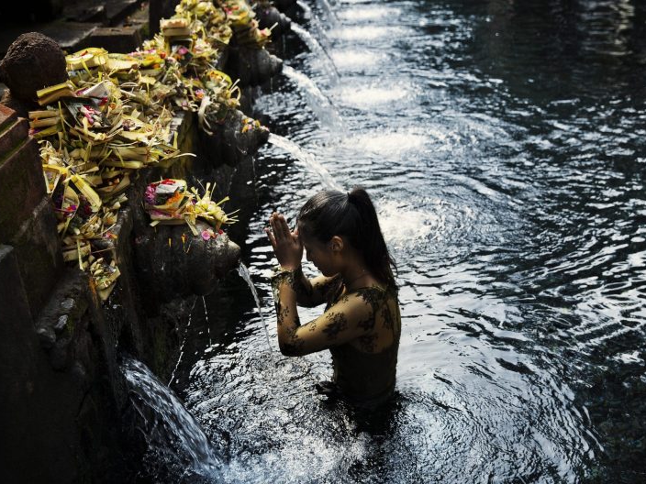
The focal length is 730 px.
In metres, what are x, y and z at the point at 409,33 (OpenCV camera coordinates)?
(1.65, -3.96, 13.78)

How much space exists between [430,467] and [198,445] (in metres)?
1.21

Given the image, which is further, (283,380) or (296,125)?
(296,125)

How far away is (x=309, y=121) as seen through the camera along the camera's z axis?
943 centimetres

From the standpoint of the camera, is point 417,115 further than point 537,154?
Yes

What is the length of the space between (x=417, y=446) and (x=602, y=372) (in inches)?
55.4

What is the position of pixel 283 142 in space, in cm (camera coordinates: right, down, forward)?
(-42, -104, 763)

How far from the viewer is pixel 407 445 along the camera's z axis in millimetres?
3862

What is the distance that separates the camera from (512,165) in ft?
25.2

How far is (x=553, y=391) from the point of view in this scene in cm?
431

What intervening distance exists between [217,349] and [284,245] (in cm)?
140

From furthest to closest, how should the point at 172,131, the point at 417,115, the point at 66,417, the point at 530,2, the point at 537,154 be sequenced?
1. the point at 530,2
2. the point at 417,115
3. the point at 537,154
4. the point at 172,131
5. the point at 66,417

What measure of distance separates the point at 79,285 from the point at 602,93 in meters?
8.41

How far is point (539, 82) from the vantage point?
34.1ft

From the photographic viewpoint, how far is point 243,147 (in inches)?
234

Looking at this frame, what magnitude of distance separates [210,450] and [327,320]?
0.98 metres

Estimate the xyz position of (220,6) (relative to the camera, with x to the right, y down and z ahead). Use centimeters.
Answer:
(-113, -261, 809)

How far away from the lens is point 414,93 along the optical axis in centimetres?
1022

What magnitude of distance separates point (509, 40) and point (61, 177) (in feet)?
35.4

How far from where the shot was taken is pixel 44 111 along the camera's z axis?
373 centimetres

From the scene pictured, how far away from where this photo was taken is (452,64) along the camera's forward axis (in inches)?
451

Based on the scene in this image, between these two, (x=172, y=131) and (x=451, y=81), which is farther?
(x=451, y=81)

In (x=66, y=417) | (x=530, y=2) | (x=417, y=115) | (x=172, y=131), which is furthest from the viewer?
(x=530, y=2)
